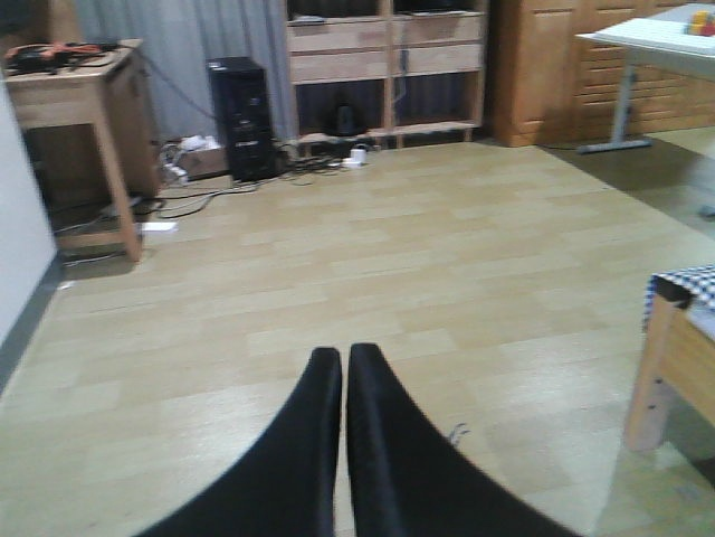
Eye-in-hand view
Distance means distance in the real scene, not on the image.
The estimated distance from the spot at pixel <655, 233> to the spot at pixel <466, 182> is 0.92 meters.
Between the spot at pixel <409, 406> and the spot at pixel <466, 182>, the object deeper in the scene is the spot at pixel <466, 182>.
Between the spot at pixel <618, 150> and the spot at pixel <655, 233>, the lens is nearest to the spot at pixel <655, 233>.
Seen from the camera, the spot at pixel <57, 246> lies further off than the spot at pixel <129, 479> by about 1.00 meters.
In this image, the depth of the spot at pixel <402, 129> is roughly 3.46 meters.
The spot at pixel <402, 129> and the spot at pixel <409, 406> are 3.47 meters apart.
